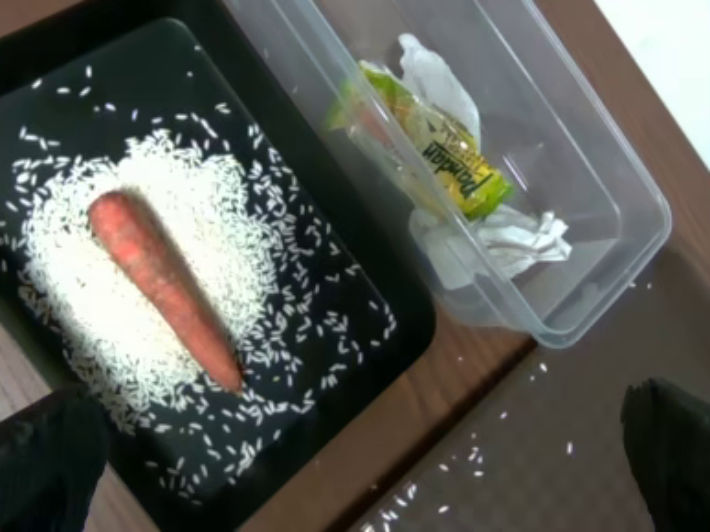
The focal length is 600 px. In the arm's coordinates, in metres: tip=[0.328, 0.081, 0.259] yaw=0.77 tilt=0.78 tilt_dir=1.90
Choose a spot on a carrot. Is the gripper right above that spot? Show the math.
Carrot: pixel (155, 266)
Spot straight below the gripper: (171, 362)
Gap right in the picture ≈ -0.015 m
Gap up in the picture ≈ 0.051 m
Picture right, in the arm's axes = (cos(yaw), sin(yaw)) = (cos(0.77), sin(0.77)) = (0.718, 0.696)
Picture up, in the arm's axes = (-sin(yaw), cos(yaw)) = (-0.696, 0.718)
Move = gap right · picture right + gap up · picture up = -0.015 · (0.718, 0.696) + 0.051 · (-0.696, 0.718) = (-0.046, 0.026) m
Target = tip + move = (0.328, 0.081) + (-0.046, 0.026) = (0.282, 0.107) m
Distance to move = √((-0.046)² + 0.026²) = 0.053 m
Lined up (within 0.02 m)? 0.053 ≥ 0.02, so no
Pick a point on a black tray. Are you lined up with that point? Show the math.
Black tray: pixel (155, 33)
Spot straight below the gripper: (171, 362)
Gap right in the picture ≈ -0.025 m
Gap up in the picture ≈ 0.198 m
Picture right, in the arm's axes = (cos(yaw), sin(yaw)) = (cos(0.77), sin(0.77)) = (0.718, 0.696)
Picture up, in the arm's axes = (-sin(yaw), cos(yaw)) = (-0.696, 0.718)
Move = gap right · picture right + gap up · picture up = -0.025 · (0.718, 0.696) + 0.198 · (-0.696, 0.718) = (-0.156, 0.125) m
Target = tip + move = (0.328, 0.081) + (-0.156, 0.125) = (0.172, 0.206) m
Distance to move = √((-0.156)² + 0.125²) = 0.200 m
Lined up (within 0.02 m)? 0.200 ≥ 0.02, so no
